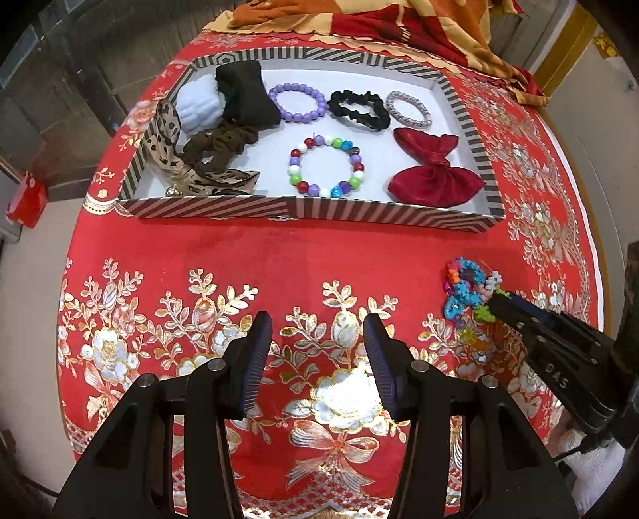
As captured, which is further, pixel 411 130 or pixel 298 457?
pixel 411 130

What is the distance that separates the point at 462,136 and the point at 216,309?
297mm

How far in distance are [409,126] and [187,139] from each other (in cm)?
23.4

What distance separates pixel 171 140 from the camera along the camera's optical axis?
168 mm

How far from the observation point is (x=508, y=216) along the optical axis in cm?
21.2

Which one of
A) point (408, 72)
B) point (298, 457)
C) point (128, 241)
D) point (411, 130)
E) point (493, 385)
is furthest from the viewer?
point (408, 72)

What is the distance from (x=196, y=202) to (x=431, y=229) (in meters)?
0.191

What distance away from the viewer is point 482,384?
0.063m

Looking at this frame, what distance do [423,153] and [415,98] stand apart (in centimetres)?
10.5

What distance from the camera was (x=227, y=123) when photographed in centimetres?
19.2

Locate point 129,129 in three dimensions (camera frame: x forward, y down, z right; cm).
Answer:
(20.5, -16.2, -22.9)

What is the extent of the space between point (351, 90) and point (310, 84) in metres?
0.052

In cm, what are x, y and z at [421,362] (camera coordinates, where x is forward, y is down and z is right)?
(7.8, 3.7, 3.8)

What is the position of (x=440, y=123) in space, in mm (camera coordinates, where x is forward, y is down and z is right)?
(236, -165, 150)

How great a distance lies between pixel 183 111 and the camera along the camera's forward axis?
7.09 inches

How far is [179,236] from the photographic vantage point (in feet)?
0.600

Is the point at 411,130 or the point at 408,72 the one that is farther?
the point at 408,72

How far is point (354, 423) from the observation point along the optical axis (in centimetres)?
15.2

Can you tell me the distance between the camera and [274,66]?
0.243 metres

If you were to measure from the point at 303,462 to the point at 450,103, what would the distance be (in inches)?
15.64

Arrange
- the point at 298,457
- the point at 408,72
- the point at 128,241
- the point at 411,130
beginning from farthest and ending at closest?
1. the point at 408,72
2. the point at 411,130
3. the point at 128,241
4. the point at 298,457

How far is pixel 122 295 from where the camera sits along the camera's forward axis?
16.5 cm

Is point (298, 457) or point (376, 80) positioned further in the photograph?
point (376, 80)
